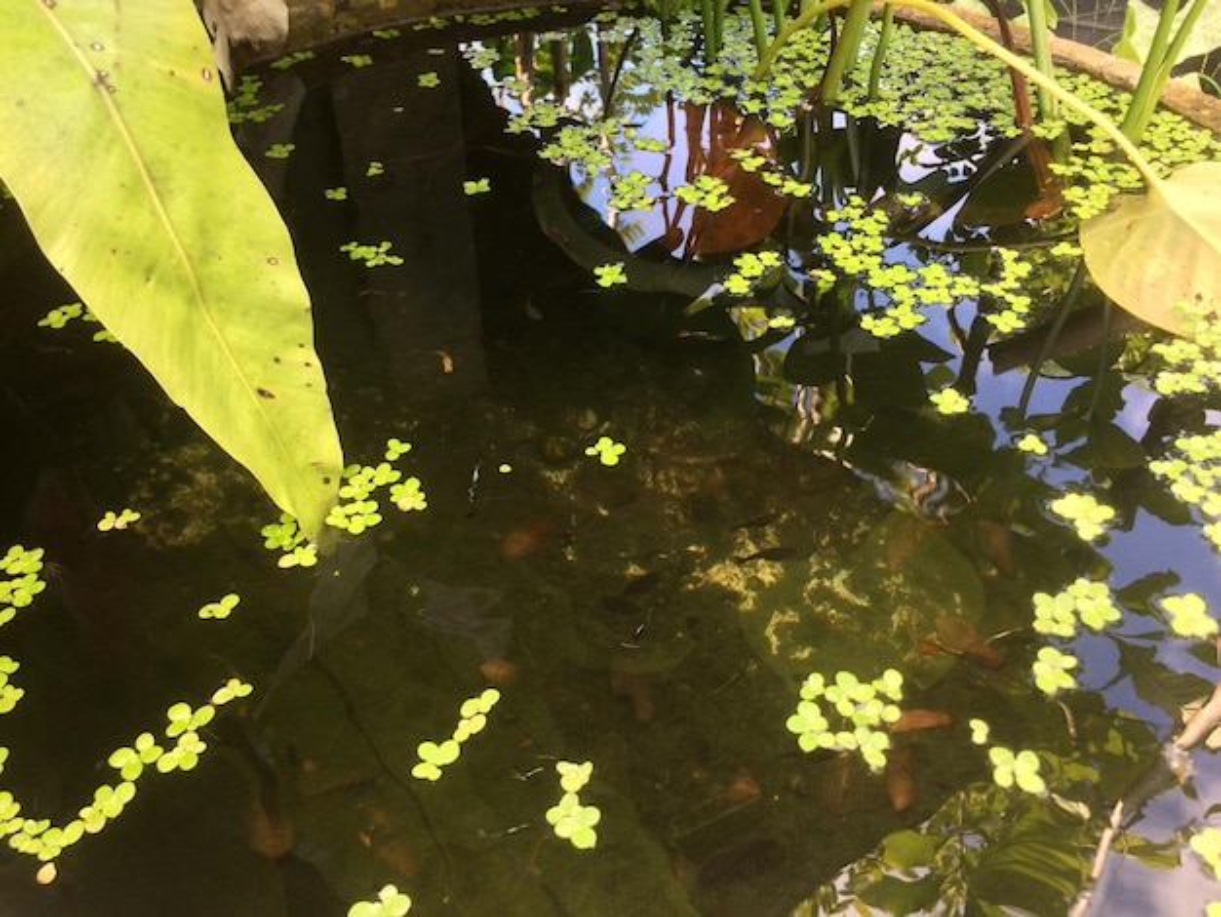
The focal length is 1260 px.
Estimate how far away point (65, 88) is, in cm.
33.1
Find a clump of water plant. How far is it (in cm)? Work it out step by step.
Pixel: (849, 715)
Edges: (785, 724), (898, 709)
Apparent size = sqrt((898 - 785)^2 + (724 - 709)^2) = 114 px
Actual size: about 3.9 cm
Distance = focal length * actual size / apparent size = 1260 * 3.9 / 114 = 43.1 cm
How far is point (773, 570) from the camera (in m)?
0.483
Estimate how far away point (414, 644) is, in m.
0.458
